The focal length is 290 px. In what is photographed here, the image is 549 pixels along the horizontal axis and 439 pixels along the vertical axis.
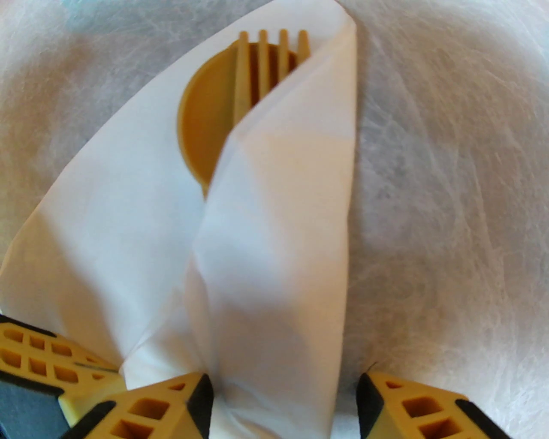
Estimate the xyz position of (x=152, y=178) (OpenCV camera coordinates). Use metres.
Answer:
(-0.041, -0.019, 0.087)

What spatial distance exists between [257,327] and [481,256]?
0.261 feet

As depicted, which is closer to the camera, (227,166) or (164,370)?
(227,166)

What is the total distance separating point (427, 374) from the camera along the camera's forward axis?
0.289 feet

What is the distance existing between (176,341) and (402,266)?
0.265ft

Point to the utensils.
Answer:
(215,112)

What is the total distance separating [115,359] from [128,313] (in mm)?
26

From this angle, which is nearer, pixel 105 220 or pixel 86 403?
pixel 86 403

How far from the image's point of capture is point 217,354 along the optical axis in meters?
0.084

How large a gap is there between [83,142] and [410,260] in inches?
4.96

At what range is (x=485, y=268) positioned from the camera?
8.2cm

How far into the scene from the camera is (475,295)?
83 mm

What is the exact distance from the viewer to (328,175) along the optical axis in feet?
0.237

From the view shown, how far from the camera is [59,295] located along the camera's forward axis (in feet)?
0.314

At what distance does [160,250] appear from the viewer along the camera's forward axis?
89mm

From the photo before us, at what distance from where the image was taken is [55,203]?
0.091 meters

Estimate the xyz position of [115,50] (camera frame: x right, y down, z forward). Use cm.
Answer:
(-6.7, -7.6, 8.2)
